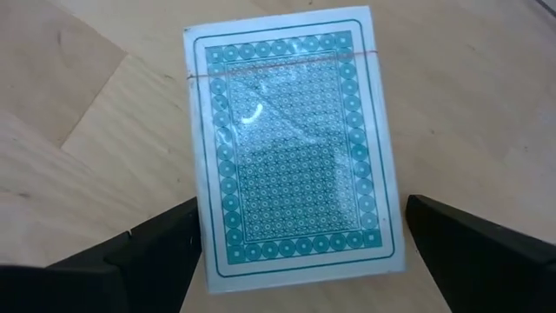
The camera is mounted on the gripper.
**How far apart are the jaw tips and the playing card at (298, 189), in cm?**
1.6 centimeters

